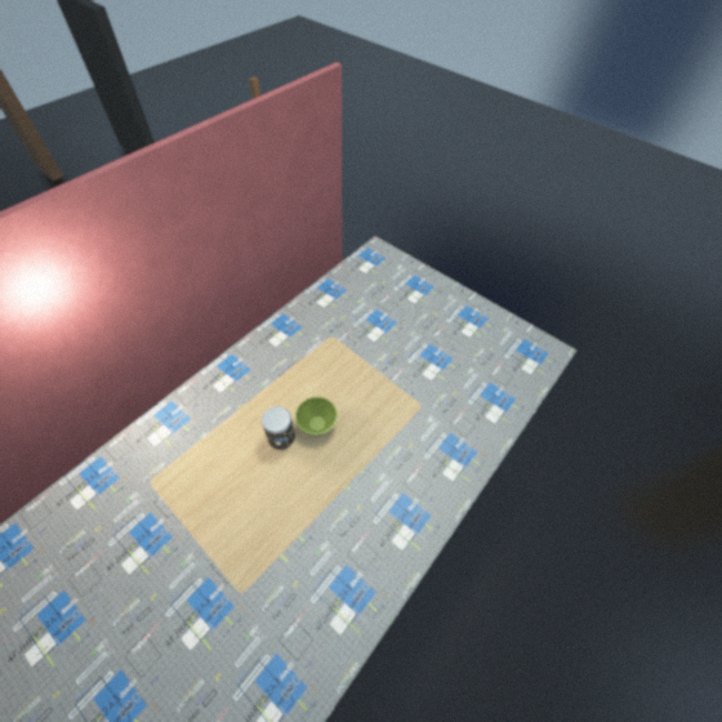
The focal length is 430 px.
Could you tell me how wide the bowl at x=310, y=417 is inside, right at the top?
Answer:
Roughly 10.4 centimetres
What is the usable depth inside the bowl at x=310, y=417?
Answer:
Roughly 5.0 centimetres
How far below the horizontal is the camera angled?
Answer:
Roughly 55 deg
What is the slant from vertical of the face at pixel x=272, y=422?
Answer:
Roughly 89 deg
